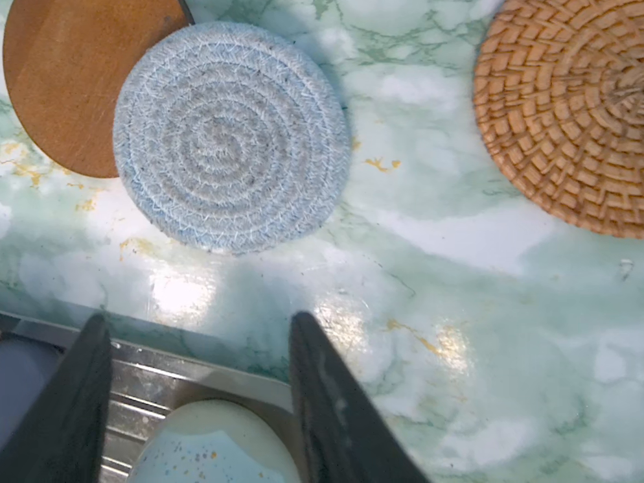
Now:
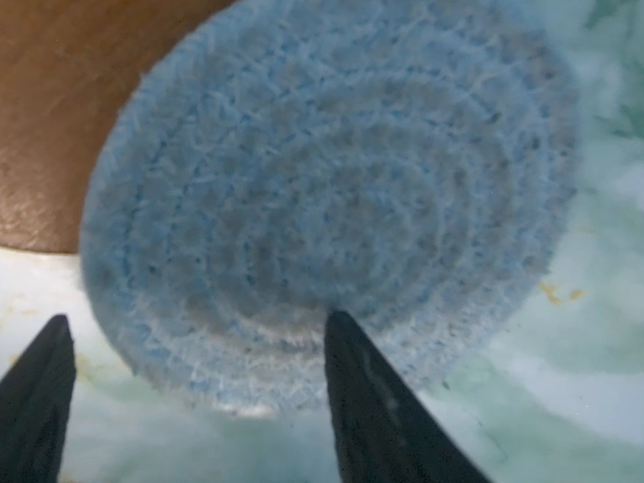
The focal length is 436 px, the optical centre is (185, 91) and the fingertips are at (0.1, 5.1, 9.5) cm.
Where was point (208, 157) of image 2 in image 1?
[147, 116]
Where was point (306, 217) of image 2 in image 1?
[196, 135]
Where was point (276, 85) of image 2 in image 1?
[161, 83]
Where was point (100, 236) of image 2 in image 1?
[119, 156]
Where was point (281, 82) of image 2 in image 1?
[163, 81]
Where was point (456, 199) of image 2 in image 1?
[264, 114]
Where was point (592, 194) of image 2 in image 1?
[369, 100]
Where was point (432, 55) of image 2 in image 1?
[214, 55]
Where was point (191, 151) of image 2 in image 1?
[140, 116]
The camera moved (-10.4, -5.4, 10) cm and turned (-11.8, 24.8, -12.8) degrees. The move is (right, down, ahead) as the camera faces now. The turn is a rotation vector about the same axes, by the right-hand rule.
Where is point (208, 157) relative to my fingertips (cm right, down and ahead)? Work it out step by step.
Same point in image 1: (147, 116)
Lens distortion: small
Corrected for the turn = (147, 116) rotated by (11.8, -24.8, 12.8) degrees = (-60, -12)
Shift in x = -60 - 208 = -268 px
Pixels from centre = -60 - 185 = -245 px
Depth = (focal length · move right - pixels from centre · move ahead) / shift = (436 · (-10.4) - (-245) · 10) / (-268) = (-4534.4 - (-2450)) / (-268) = -2084.4 / (-268) = 7.8 cm
Right of the camera = (x - centre x) · depth / focal length = (208 - 185) · 7.8 / 436 = 0.4 cm
Down from the camera = (y - centre y) · depth / focal length = (157 - 91) · 7.8 / 436 = 1.2 cm
Offset = (right, down, depth) - fingertips = (0.4, 1.2, 7.8) - (0.1, 5.1, 9.5) = (0.3, -3.9, -1.7) cm
Between the fingers? no
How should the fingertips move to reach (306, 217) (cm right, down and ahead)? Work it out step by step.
Same point in image 1: (196, 135)
Lens distortion: small
Corrected for the turn = (196, 135) rotated by (11.8, -24.8, 12.8) degrees = (-3, 23)
Shift in x = -3 - 306 = -309 px
Pixels from centre = -3 - 185 = -188 px
Depth = (focal length · move right - pixels from centre · move ahead) / shift = (436 · (-10.4) - (-188) · 10) / (-309) = (-4534.4 - (-1880)) / (-309) = -2654.4 / (-309) = 8.6 cm
Right of the camera ≈ 2.4 cm
Down from the camera ≈ 2.3 cm
Offset = (right, down, depth) - fingertips = (2.4, 2.3, 8.6) - (0.1, 5.1, 9.5) = (2.3, -2.8, -0.9) cm
Between the fingers? no
